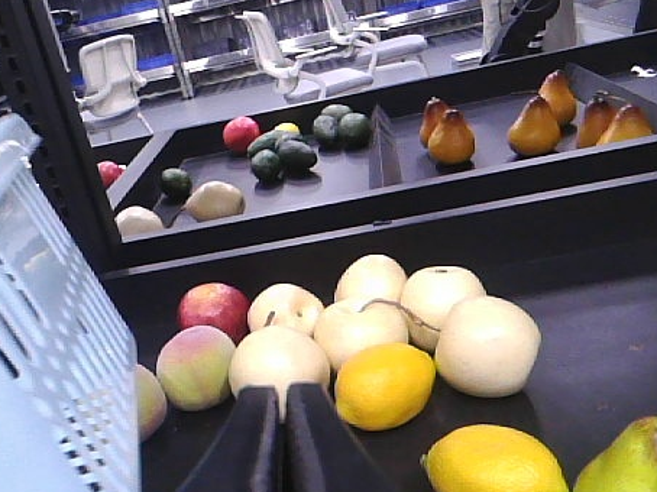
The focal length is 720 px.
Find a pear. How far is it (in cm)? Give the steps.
Location: (534, 135)
Endpoints: (517, 117), (556, 144)
Apparent size = √((556 - 517)² + (144 - 117)²) = 47 px
Actual size ≈ 7.2 cm
Depth = focal length · actual size / apparent size = 720 · 7.2 / 47 = 110.3 cm
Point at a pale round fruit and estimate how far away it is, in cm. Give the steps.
Location: (489, 339)
Endpoints: (472, 394), (503, 300)
Apparent size = √((503 - 472)² + (394 - 300)²) = 99 px
Actual size ≈ 7.9 cm
Depth = focal length · actual size / apparent size = 720 · 7.9 / 99 = 57.5 cm
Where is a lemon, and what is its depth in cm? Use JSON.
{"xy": [486, 469], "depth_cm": 43.6}
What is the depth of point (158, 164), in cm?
142.4
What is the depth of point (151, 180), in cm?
134.5
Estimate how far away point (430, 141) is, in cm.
117.2
